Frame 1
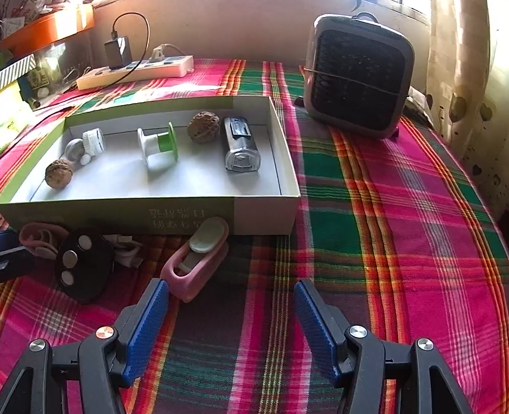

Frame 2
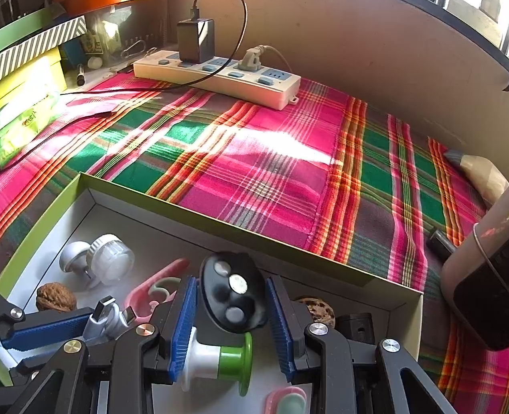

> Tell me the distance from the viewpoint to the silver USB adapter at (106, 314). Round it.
10 cm.
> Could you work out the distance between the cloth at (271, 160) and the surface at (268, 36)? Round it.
33 cm.
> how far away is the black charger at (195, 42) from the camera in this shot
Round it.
27 cm.
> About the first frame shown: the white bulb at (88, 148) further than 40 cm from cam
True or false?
False.
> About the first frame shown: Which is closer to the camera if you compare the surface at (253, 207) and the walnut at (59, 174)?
The surface at (253, 207).
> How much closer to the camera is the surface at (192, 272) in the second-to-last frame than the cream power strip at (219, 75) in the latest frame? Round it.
16 cm.
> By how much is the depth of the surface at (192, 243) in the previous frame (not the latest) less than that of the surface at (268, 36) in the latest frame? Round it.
26 cm.
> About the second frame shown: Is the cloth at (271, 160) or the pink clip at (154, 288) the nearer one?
The pink clip.
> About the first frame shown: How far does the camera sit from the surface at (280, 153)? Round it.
19 cm.
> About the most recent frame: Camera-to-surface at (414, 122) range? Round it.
36 cm.
